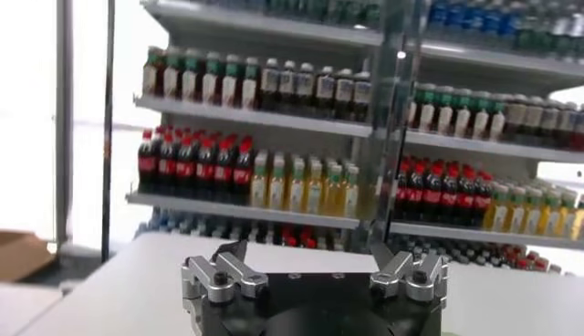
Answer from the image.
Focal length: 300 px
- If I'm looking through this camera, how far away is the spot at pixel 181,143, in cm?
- I'd estimate 112.2 cm.
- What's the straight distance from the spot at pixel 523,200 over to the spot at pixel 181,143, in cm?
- They're about 136.3 cm apart.
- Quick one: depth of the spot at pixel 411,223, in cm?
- The spot at pixel 411,223 sits about 118.1 cm away.
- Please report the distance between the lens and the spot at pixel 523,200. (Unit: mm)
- Roughly 1191 mm.
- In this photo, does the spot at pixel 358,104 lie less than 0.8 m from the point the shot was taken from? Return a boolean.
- false
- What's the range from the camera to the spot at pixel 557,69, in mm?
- Approximately 1148 mm.
